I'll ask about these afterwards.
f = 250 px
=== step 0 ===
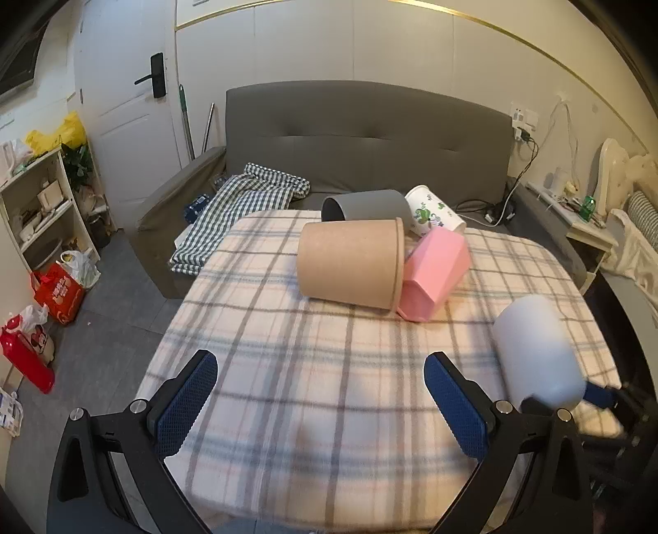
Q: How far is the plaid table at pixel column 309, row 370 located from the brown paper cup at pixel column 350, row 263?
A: 3.7 in.
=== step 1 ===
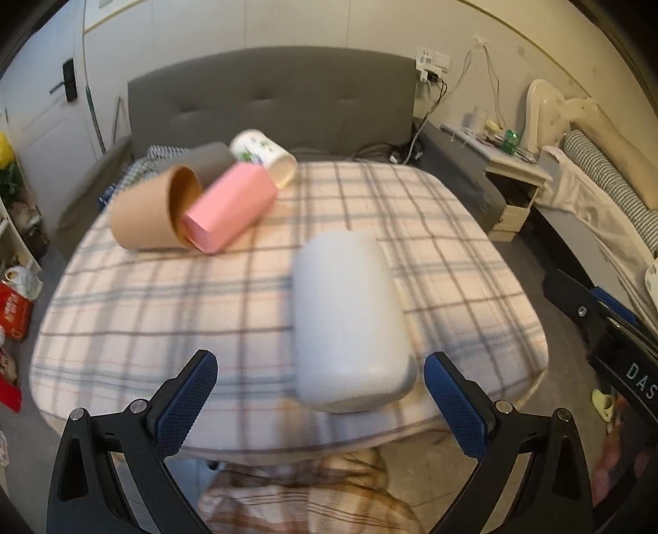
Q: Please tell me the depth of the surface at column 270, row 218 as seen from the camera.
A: 11.3 in.
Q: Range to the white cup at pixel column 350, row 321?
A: 5.3 in.
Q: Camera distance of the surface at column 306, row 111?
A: 30.4 in.
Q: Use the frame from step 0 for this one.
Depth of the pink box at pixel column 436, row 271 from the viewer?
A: 8.4 in.
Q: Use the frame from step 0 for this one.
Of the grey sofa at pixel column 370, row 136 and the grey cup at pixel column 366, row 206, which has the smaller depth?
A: The grey cup.
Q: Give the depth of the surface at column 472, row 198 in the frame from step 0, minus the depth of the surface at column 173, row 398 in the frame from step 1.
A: 30.3 in.
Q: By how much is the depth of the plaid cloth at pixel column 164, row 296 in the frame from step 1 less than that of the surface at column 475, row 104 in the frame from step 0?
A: 17.1 in.
